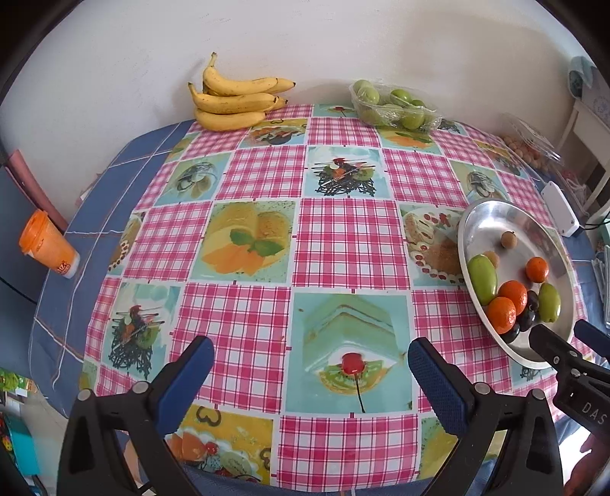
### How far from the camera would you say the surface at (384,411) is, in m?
0.170 meters

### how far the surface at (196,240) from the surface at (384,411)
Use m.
0.282 meters

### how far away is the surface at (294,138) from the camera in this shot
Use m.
0.361 meters

